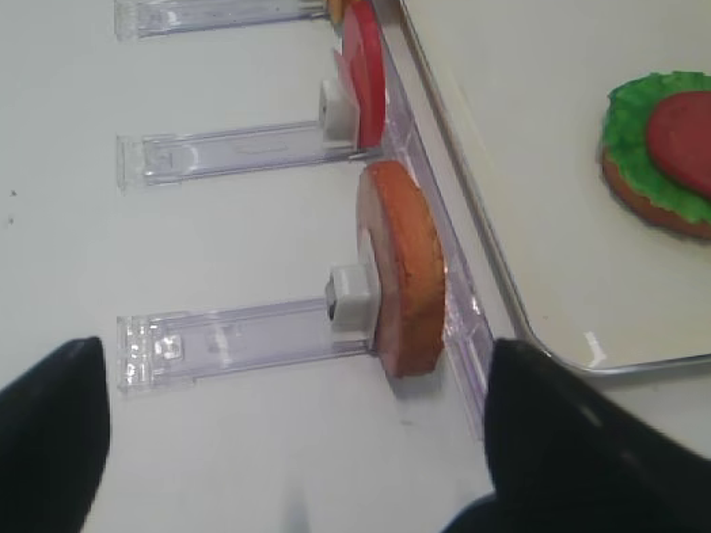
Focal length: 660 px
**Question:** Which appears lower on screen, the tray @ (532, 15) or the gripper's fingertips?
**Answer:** In the picture, the gripper's fingertips appear lower than the tray @ (532, 15).

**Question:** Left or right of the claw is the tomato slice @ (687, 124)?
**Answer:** I'd say right.

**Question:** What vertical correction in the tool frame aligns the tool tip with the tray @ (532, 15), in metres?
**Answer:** It's 0.031m up.

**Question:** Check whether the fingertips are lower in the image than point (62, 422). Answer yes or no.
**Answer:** No.

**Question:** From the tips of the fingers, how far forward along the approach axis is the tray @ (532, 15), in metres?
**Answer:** The tray @ (532, 15): 0.324m.

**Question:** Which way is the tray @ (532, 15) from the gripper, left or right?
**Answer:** Right!

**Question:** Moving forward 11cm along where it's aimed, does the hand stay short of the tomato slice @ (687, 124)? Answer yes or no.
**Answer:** Yes.

